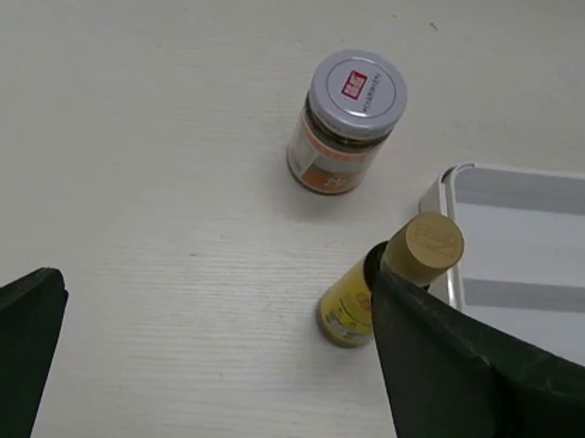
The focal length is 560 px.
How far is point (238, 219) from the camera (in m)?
0.410
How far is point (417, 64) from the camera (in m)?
0.479
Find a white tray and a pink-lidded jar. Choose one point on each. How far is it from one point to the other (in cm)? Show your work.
White tray: pixel (578, 265), depth ≈ 40.8 cm
Pink-lidded jar: pixel (355, 99), depth ≈ 34.5 cm
Offset in the image plane ≈ 21.1 cm
Depth offset = 40.8 - 34.5 = 6.3 cm
Total distance = √(offset in the image plane² + depth offset²) = √(21.1² + 6.3²) = 22.0 cm
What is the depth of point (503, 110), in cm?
46.7
